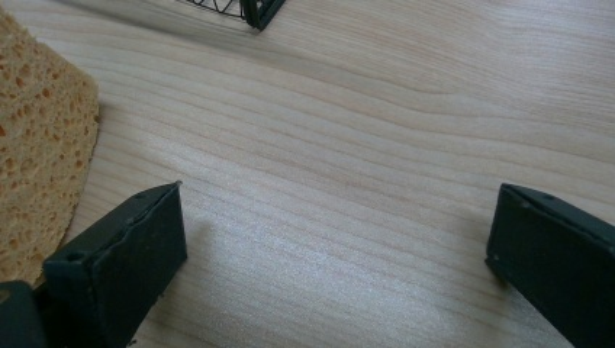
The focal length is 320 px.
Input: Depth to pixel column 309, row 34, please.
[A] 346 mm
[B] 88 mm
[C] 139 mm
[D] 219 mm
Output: [C]
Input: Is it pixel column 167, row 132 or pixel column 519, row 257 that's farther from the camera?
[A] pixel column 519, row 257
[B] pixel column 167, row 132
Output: [B]
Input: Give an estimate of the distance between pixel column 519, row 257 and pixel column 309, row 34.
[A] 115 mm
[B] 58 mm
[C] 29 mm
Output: [A]
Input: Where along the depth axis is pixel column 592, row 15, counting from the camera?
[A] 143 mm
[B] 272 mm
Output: [A]
